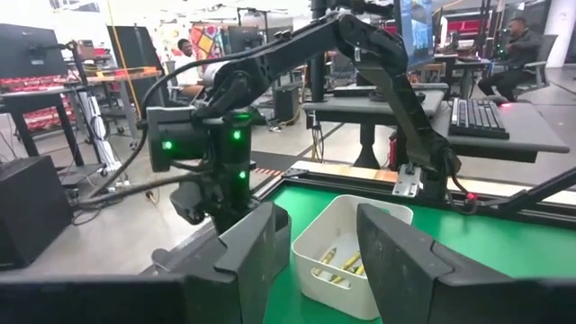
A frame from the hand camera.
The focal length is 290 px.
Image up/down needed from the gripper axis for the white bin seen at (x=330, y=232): Down
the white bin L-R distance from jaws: Right 2.4 inches
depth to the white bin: 20.8 inches
